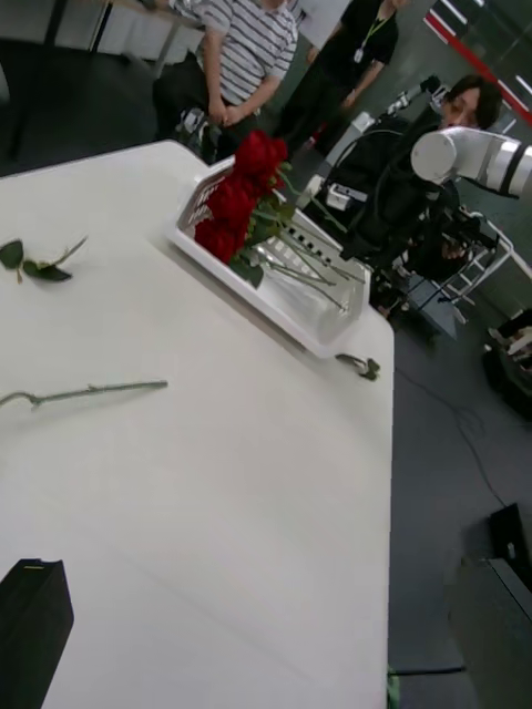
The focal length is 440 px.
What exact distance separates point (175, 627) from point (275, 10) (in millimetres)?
2530

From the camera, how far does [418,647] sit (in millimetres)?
1528

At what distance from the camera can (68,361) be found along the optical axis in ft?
1.55

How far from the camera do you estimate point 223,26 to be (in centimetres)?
205.8

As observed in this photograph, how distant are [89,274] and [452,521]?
84.97 inches

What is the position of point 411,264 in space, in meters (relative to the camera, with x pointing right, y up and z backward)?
(0.406, 0.248, -1.188)

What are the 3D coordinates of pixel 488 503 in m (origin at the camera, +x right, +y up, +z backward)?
(1.278, -0.848, -2.451)

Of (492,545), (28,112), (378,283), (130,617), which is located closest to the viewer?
(130,617)

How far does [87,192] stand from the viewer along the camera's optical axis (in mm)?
691

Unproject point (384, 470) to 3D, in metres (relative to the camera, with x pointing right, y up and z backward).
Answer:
(0.195, -0.187, -0.701)

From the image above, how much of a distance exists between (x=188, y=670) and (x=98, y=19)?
12.466ft

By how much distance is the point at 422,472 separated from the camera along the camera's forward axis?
2.26 m

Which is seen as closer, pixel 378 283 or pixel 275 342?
pixel 275 342

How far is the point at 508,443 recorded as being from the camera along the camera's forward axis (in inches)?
125.33

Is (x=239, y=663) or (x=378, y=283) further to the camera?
(x=378, y=283)

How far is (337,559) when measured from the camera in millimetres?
523

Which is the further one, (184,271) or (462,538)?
(462,538)

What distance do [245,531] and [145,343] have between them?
260mm

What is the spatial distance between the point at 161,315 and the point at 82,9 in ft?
10.69

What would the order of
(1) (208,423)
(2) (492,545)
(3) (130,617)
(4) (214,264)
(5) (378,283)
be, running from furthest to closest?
(2) (492,545)
(5) (378,283)
(4) (214,264)
(1) (208,423)
(3) (130,617)

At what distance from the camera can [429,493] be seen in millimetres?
2174

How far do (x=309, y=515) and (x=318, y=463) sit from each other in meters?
0.09

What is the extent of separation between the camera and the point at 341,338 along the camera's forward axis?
0.75 meters
